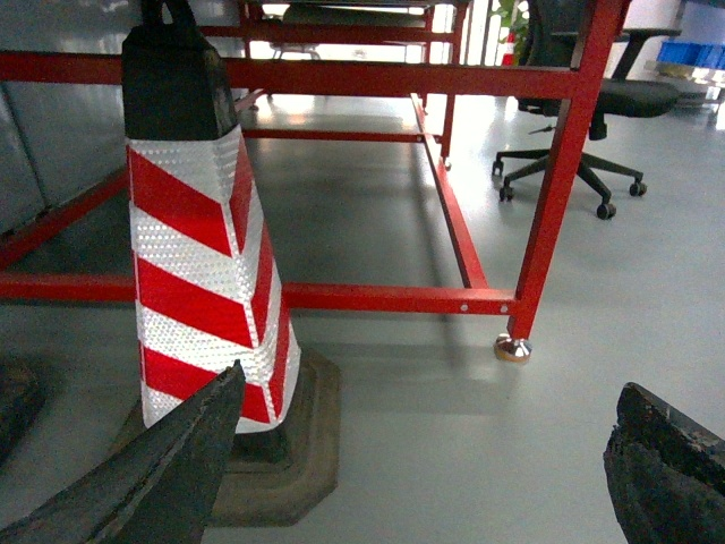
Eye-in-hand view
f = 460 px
The surface at (264, 421) and the surface at (228, 135) sit about 39.0 centimetres from each other.
Of the pair the surface at (419, 252) and the surface at (457, 340), the one farther out is the surface at (419, 252).
The surface at (264, 421) is at a depth of 64.7 centimetres.
The camera is separated from the surface at (438, 329) by 104.1 centimetres.
